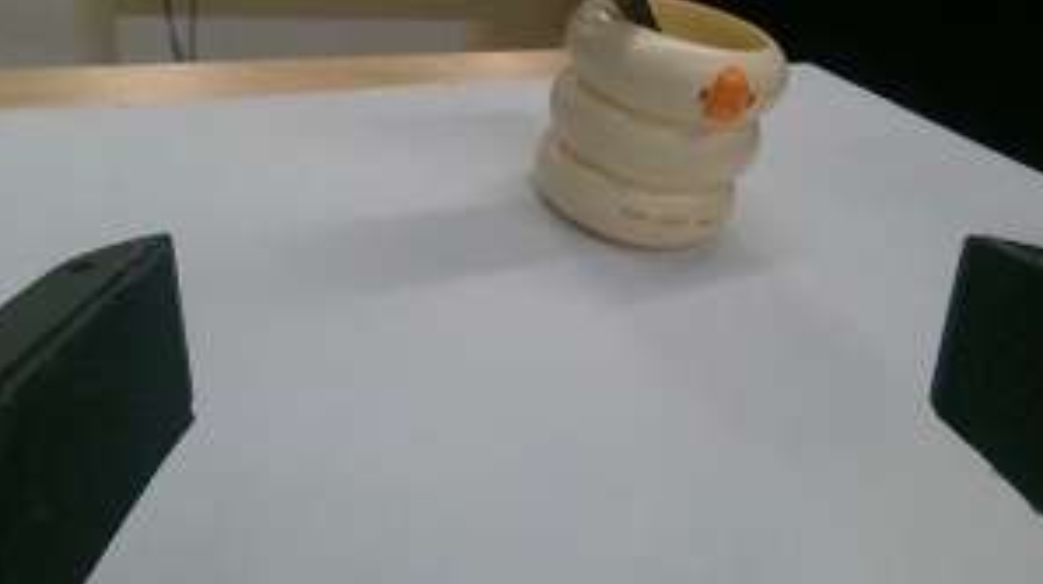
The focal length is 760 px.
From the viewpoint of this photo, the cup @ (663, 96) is 318 millimeters away.
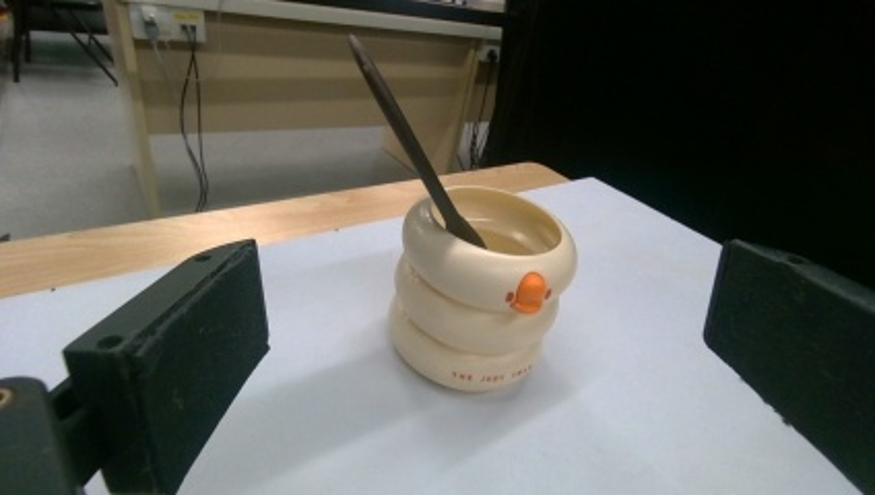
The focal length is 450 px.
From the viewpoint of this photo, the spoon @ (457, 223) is 230 millimeters away.
